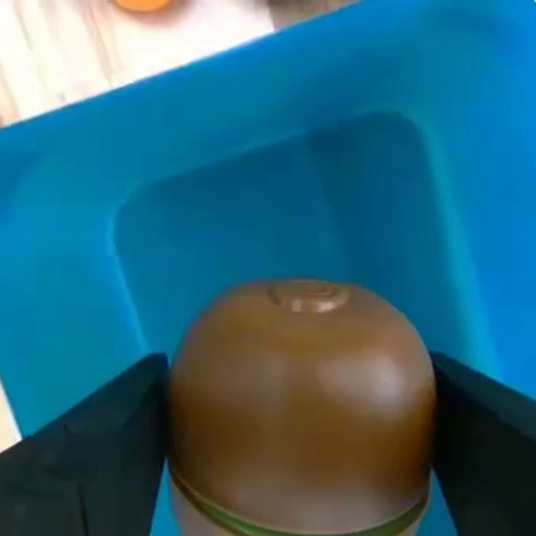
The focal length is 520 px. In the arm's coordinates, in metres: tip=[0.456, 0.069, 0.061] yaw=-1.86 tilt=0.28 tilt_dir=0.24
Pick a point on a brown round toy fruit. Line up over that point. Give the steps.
Brown round toy fruit: pixel (302, 383)
Spot straight below the gripper: (300, 376)
Error right in the image ≈ 0.001 m
Error up in the image ≈ 0.008 m
Image right, in the arm's axes = (cos(yaw), sin(yaw)) = (cos(-1.86), sin(-1.86)) = (-0.285, -0.958)
Image up, in the arm's axes = (-sin(yaw), cos(yaw)) = (0.958, -0.285)
Move = error right × image right + error up × image up = 0.001 × (-0.285, -0.958) + 0.008 × (0.958, -0.285) = (0.007, -0.003) m
Target = tip + move = (0.456, 0.069) + (0.007, -0.003) = (0.463, 0.066) m
Length of the move = √(0.007² + (-0.003)²) = 0.008 m
Lined up before the move (within 0.02 m)? 0.008 < 0.02, so yes
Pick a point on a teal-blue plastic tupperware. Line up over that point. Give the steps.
Teal-blue plastic tupperware: pixel (353, 152)
Spot straight below the gripper: (300, 376)
Error right in the image ≈ 0.012 m
Error up in the image ≈ 0.055 m
Image right, in the arm's axes = (cos(yaw), sin(yaw)) = (cos(-1.86), sin(-1.86)) = (-0.285, -0.958)
Image up, in the arm's axes = (-sin(yaw), cos(yaw)) = (0.958, -0.285)
Move = error right × image right + error up × image up = 0.012 × (-0.285, -0.958) + 0.055 × (0.958, -0.285) = (0.049, -0.027) m
Target = tip + move = (0.456, 0.069) + (0.049, -0.027) = (0.505, 0.042) m
Length of the move = √(0.049² + (-0.027)²) = 0.056 m
Lined up before the move (within 0.02 m)? 0.056 ≥ 0.02, so no
